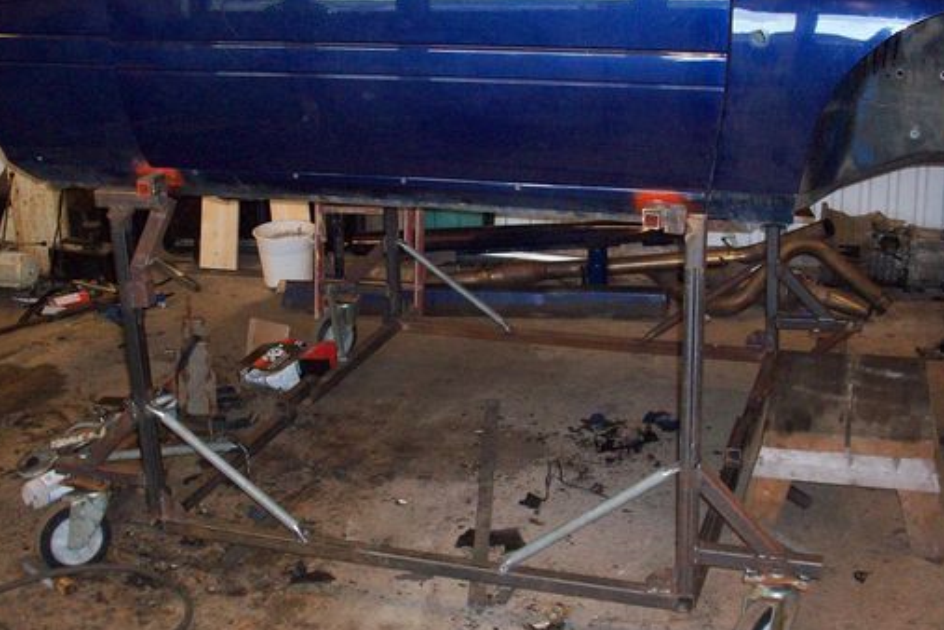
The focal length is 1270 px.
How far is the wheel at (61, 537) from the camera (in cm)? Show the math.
Edge pixels: (39, 537), (111, 537)
True span ≈ 16.3 cm
Apparent span = 111 − 39 = 72 px
Depth = focal length × true span / apparent span = 1270 × 16.3 / 72 = 287.5 cm
